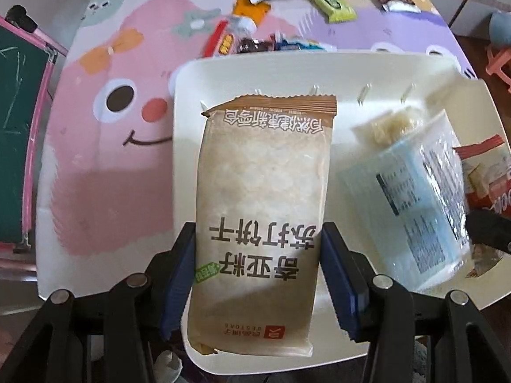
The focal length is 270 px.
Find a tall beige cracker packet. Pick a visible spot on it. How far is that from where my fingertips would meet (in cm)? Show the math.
Where the fingertips would meet: at (255, 231), depth: about 13.1 cm
Tall beige cracker packet: at (265, 149), depth: about 11.4 cm
Forward = object depth - fingertip depth = 11.4 - 13.1 = -1.7 cm
Right of the fingertips: about 0.5 cm
Down from the fingertips: about -4.0 cm
Distance = sqrt(forward^2 + right^2 + down^2) = sqrt((-1.7)^2 + 0.5^2 + (-4.0)^2) = 4.4 cm
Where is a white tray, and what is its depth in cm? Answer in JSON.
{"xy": [432, 83], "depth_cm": 26.2}
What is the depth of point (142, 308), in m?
0.07
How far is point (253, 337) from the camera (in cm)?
10.3
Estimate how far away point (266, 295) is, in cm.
10.5
